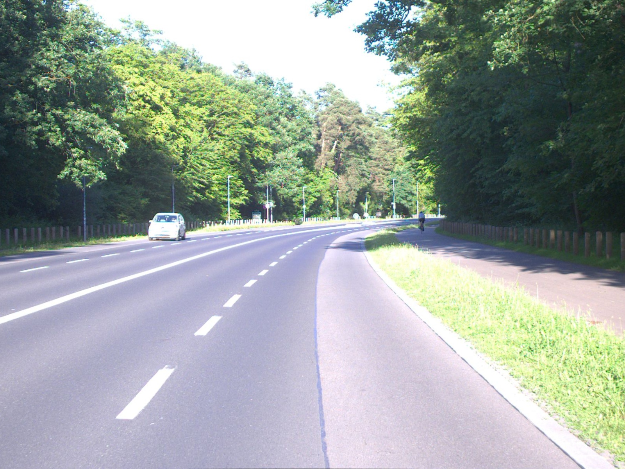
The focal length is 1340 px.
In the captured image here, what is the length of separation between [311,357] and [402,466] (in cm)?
587

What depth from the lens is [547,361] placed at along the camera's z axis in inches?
532

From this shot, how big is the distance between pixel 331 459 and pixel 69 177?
211 feet

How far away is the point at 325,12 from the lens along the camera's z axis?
121 feet

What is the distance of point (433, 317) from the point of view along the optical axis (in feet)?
64.4

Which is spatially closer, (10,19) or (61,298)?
(61,298)

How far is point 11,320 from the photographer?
59.7 ft

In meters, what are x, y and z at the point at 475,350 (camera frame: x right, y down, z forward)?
(1.81, 1.28, 14.94)

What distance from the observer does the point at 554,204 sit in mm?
56399

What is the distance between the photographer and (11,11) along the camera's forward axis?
213 feet

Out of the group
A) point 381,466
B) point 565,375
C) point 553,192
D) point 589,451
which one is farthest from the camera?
point 553,192

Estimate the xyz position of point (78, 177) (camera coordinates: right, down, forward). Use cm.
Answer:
(-1248, -303, 7120)

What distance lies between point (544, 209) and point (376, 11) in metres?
20.1

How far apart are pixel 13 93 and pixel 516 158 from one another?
24404 millimetres

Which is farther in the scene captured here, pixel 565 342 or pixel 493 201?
pixel 493 201

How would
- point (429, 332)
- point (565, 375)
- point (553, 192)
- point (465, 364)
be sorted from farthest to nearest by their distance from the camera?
point (553, 192)
point (429, 332)
point (465, 364)
point (565, 375)

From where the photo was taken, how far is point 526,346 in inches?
583

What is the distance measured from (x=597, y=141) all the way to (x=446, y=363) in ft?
87.7

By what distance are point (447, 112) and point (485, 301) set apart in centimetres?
5440

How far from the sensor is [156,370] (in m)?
12.5

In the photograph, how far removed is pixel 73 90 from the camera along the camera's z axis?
70521 mm

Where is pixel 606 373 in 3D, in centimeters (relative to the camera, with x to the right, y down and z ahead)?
(264, 124, 1207)

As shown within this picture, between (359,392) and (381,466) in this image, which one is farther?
(359,392)
